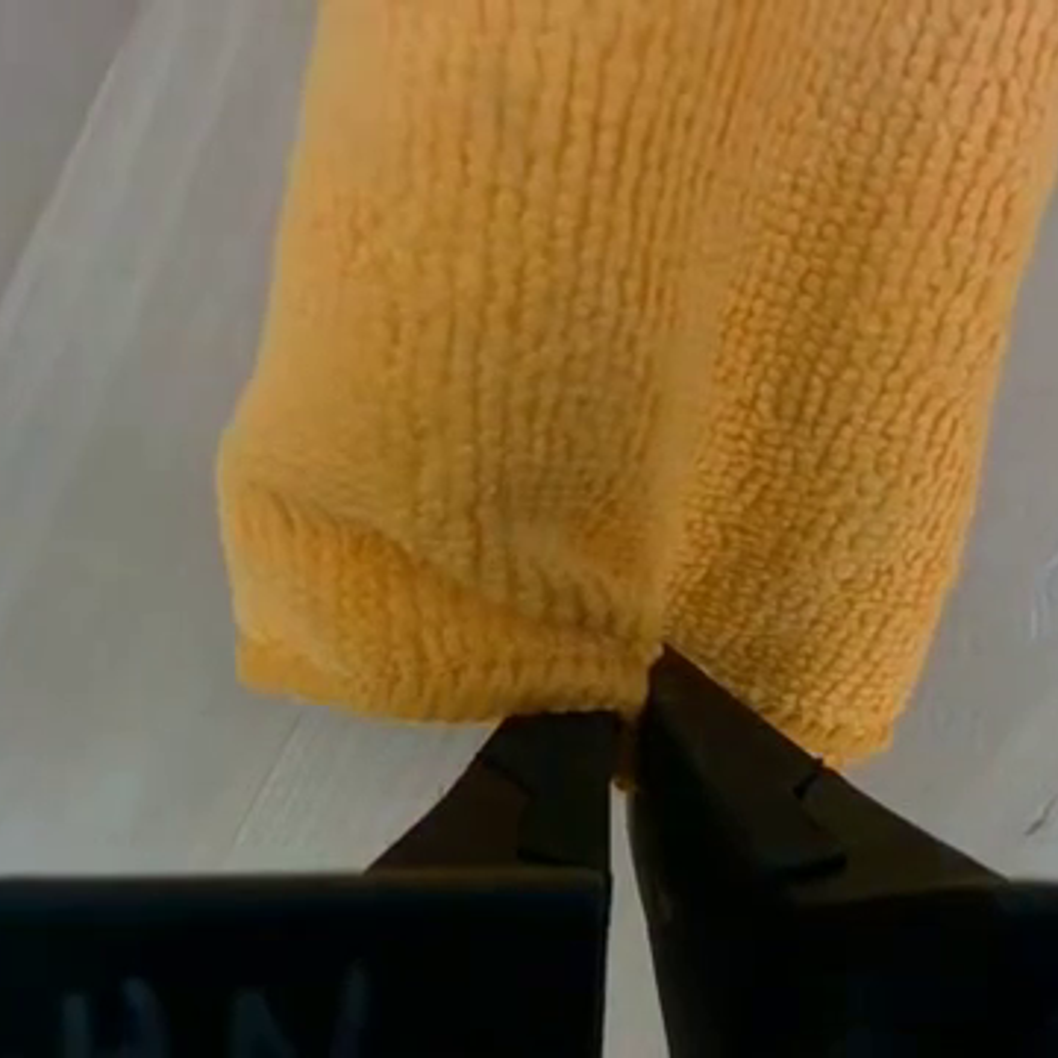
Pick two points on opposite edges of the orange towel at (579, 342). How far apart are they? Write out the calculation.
True span ≈ 7.5 cm
Edges: (270, 313), (995, 383)
Span in pixels = √((995 - 270)² + (383 - 313)²) = 728 px
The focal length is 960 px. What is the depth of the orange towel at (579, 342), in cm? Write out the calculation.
Distance = focal length · true span / span in pixels = 960 · 7.5 / 728 = 9.9 cm
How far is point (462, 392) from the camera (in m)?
0.087
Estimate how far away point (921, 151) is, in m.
0.092
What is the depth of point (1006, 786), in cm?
11.3
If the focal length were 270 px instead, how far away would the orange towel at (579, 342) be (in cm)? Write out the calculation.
Distance = focal length · true span / span in pixels = 270 · 7.5 / 728 = 2.8 cm
